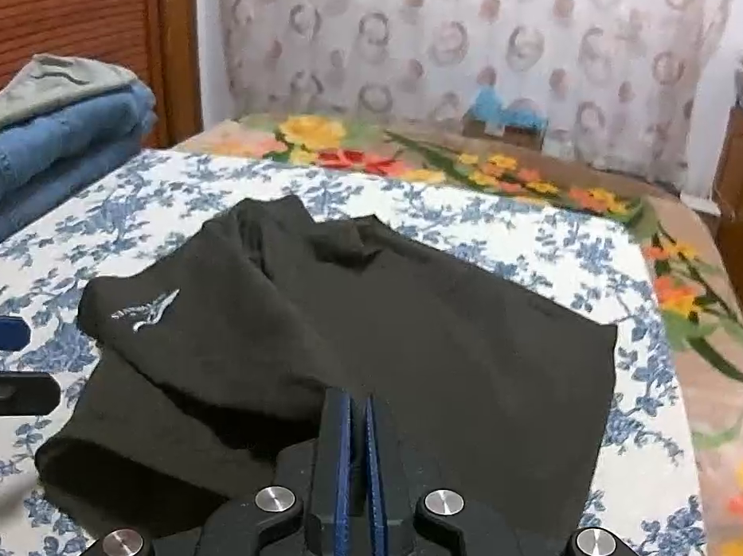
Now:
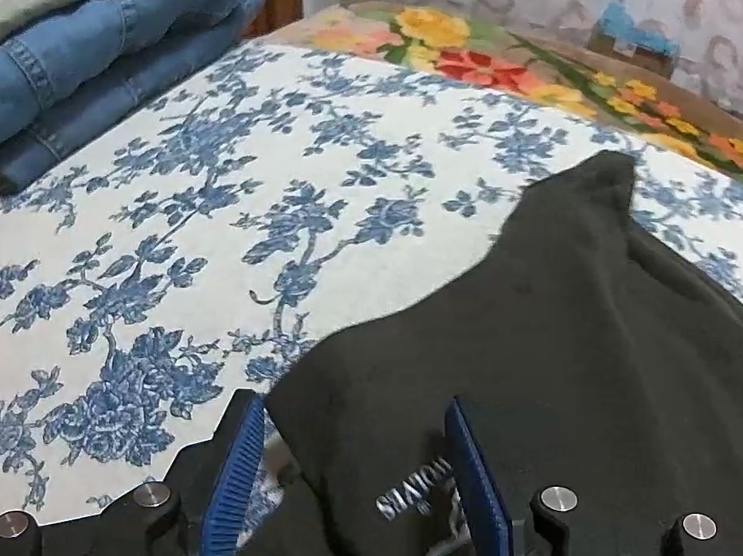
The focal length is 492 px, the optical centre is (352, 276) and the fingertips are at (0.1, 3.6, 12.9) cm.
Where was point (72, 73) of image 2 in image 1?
[27, 167]
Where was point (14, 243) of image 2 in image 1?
out of view
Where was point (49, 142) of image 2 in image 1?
[11, 215]
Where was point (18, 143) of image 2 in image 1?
out of view
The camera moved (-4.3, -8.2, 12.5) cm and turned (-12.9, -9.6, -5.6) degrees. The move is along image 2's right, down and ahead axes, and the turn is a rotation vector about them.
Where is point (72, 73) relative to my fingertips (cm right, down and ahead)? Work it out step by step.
In image 1: (27, 167)
Lens distortion: too large to triangulate
Estimated depth ≈ 24.5 cm
Right of the camera ≈ -17.1 cm
Down from the camera ≈ -12.4 cm
From the fingertips = (right, down, depth) - fingertips = (-17.1, -12.4, 24.5) - (0.1, 3.6, 12.9) = (-17.2, -16.0, 11.6) cm
If I closed now, would that point be between the fingertips? no
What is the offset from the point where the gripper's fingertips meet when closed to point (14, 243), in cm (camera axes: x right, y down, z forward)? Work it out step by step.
In image 1: out of view, so can't triangulate
Estimated depth ≈ 22.3 cm
Right of the camera ≈ -18.6 cm
Down from the camera ≈ -1.9 cm
From the fingertips = (right, down, depth) - fingertips = (-18.6, -1.9, 22.3) - (0.1, 3.6, 12.9) = (-18.7, -5.5, 9.4) cm
If I closed now, would that point be between the fingertips? no
